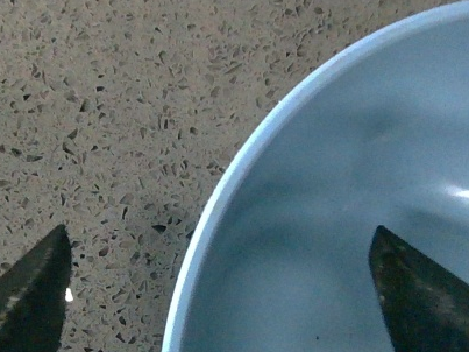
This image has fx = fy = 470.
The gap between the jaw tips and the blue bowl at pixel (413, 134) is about 5.5 centimeters.
